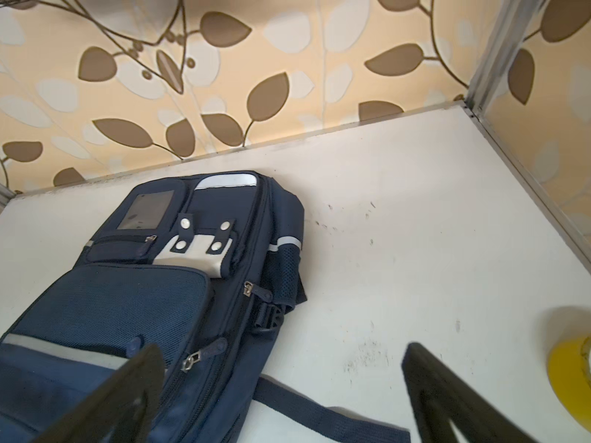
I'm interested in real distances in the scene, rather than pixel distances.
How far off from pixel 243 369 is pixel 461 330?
26.4cm

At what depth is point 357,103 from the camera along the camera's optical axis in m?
0.564

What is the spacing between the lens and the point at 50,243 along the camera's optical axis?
20.06 inches

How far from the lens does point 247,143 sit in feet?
1.940

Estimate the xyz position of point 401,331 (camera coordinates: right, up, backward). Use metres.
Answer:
(0.134, -0.131, -0.329)

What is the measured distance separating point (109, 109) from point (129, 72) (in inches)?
3.92

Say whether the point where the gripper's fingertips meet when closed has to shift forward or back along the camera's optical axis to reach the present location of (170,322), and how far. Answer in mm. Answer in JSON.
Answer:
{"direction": "forward", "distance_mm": 152}

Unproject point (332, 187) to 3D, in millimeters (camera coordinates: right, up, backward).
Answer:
(70, 61, -477)

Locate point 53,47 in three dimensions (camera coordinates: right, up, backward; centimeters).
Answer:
(-42.6, 28.4, -40.2)

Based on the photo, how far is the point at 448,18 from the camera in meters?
0.454

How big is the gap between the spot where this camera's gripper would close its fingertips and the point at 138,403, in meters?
0.049

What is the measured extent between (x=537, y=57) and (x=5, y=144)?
1042mm

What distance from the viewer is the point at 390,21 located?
0.452 m

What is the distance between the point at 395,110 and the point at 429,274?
0.377 m

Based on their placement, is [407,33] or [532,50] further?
[407,33]

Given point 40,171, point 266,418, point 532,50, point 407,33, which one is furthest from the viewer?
point 40,171

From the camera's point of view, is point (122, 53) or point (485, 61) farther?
point (485, 61)

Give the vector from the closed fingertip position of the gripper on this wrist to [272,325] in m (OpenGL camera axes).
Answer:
(-0.021, -0.064, -0.196)

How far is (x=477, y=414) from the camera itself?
6.7 centimetres

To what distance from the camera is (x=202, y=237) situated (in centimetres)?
34.9

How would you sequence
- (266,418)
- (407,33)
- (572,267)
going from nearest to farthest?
1. (266,418)
2. (572,267)
3. (407,33)

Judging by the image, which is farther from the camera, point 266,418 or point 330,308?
point 330,308

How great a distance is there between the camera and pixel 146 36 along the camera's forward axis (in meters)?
0.407

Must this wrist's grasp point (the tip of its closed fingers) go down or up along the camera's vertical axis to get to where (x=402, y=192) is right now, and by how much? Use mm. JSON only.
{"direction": "up", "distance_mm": 98}

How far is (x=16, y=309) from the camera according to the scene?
0.432 metres

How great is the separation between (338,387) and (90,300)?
0.320 meters

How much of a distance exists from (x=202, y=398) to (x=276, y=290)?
13.0 centimetres
